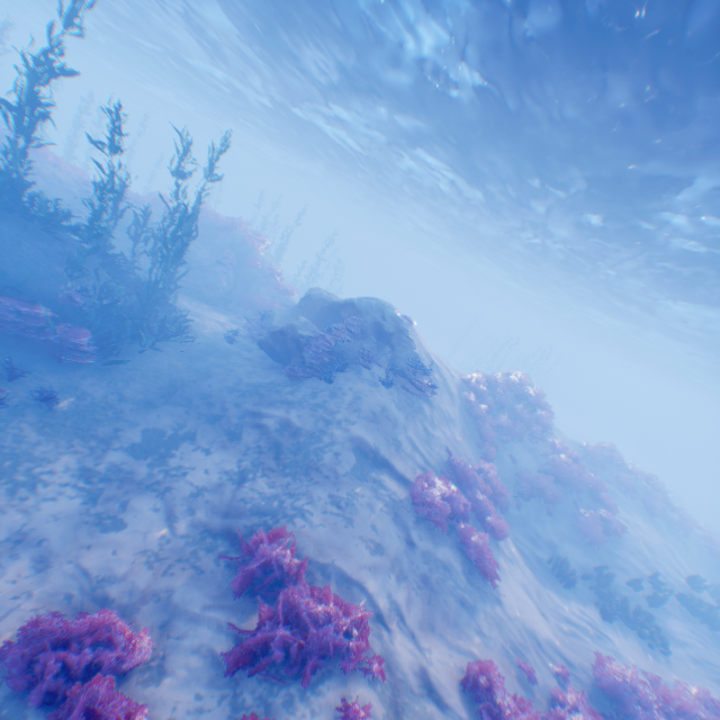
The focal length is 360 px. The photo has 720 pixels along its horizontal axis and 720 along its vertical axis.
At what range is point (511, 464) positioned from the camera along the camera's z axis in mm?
16594

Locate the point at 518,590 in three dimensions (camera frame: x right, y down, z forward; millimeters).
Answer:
(4590, 6680, 10453)

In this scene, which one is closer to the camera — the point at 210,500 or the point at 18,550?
the point at 18,550

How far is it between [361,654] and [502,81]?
15438mm

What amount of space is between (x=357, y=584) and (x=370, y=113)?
20.7 m

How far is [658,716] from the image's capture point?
7.46 metres

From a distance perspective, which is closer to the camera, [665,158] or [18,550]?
[18,550]

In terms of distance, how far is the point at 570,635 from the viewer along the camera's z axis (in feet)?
34.2

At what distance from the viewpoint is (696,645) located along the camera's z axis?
12805mm

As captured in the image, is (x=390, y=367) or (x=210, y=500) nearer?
(x=210, y=500)

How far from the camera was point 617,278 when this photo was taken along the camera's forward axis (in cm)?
2333

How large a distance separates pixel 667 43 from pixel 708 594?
22494 millimetres

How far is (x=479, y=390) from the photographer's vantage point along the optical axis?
17562mm

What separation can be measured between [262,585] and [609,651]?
11.0 meters

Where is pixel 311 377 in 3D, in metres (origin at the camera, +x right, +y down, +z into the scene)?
(-1.68, 0.60, 12.34)

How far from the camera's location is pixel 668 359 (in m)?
39.4

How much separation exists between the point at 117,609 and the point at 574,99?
53.6 ft

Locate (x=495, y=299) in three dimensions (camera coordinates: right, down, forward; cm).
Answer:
(2624, -1165, 6969)

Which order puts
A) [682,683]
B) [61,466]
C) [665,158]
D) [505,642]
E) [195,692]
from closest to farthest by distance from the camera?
[195,692]
[61,466]
[505,642]
[682,683]
[665,158]

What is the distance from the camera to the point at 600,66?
30.0 ft

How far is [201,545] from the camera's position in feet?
23.8

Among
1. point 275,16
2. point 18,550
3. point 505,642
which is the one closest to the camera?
point 18,550

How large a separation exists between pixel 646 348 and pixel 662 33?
41.4 m
